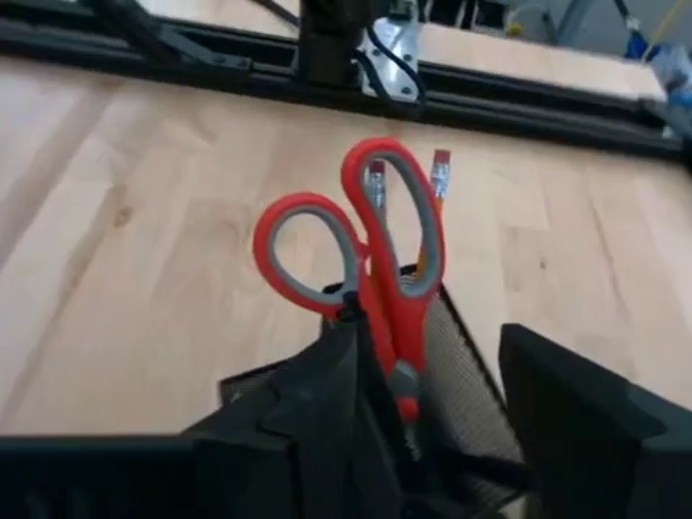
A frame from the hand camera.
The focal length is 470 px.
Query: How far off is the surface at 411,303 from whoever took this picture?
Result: 18.7 cm
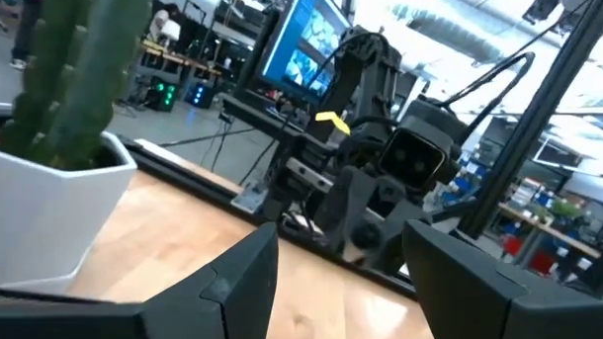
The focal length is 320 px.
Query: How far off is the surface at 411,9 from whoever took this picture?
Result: 466.6 cm
